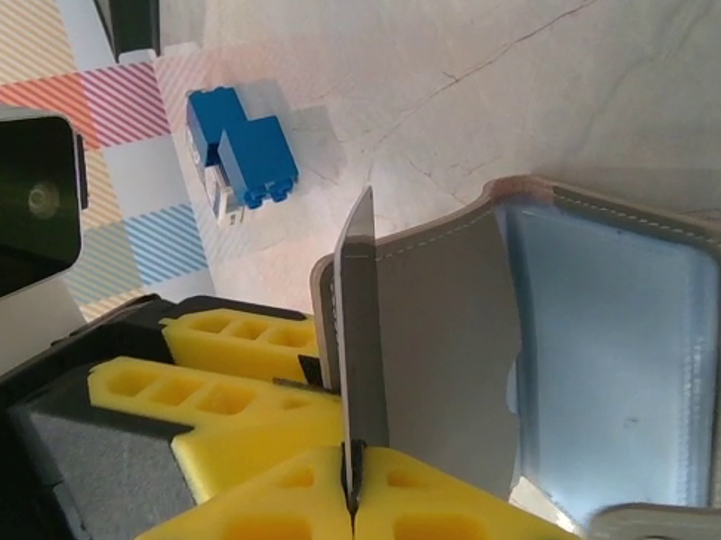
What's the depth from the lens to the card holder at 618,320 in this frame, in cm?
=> About 14.2 centimetres
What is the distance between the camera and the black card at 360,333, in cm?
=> About 10.4 centimetres
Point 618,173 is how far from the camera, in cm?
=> About 14.0 centimetres
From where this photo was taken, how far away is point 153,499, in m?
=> About 0.113 metres
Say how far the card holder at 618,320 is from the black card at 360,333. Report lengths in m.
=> About 0.073 metres
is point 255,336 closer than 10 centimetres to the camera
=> No
